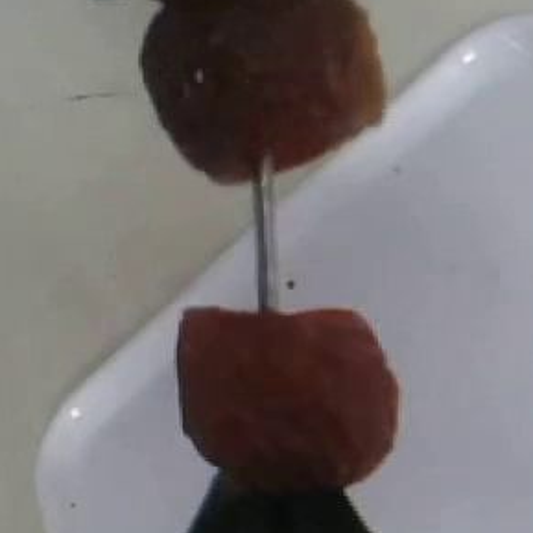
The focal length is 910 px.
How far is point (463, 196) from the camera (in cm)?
31.7
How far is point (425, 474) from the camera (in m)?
0.269
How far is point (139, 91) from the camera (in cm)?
49.5
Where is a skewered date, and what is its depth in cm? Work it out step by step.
Location: (290, 397)
Edges: (180, 400), (396, 403)
Apparent size = √((396 - 180)² + (403 - 400)²) = 216 px
Actual size ≈ 2.5 cm
Depth = focal length × actual size / apparent size = 910 × 2.5 / 216 = 10.5 cm
